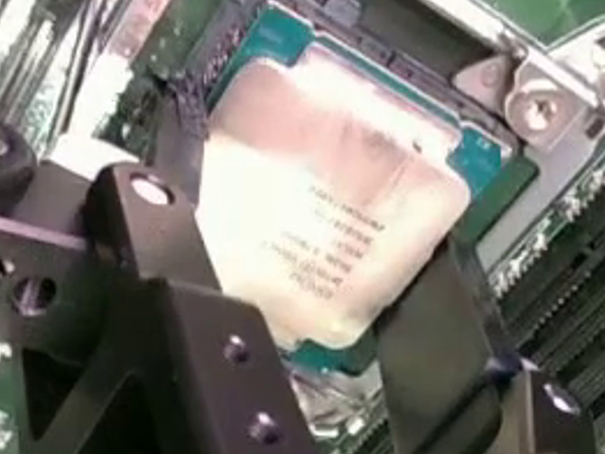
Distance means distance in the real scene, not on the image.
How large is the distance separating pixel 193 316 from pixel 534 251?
0.092 meters

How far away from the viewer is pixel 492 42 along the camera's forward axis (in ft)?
0.458

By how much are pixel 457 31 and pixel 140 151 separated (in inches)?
2.11

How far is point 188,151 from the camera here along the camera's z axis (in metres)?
0.129

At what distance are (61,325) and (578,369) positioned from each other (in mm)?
105

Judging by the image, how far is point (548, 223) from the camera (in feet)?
0.528

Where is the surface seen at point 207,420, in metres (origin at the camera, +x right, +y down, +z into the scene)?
(-0.008, 0.016, 0.076)

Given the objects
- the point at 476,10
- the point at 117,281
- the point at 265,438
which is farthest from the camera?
the point at 476,10

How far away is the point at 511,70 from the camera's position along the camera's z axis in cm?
14.6

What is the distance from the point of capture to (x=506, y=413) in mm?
118

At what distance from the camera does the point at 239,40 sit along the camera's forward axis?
0.466ft

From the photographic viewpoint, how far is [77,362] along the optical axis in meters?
0.112

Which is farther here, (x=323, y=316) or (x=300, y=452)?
(x=323, y=316)

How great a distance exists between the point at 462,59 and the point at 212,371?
0.083 meters

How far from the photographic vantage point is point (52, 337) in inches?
4.31

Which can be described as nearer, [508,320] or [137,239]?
[137,239]

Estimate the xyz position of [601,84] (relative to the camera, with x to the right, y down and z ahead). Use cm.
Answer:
(4.6, -2.2, 14.8)

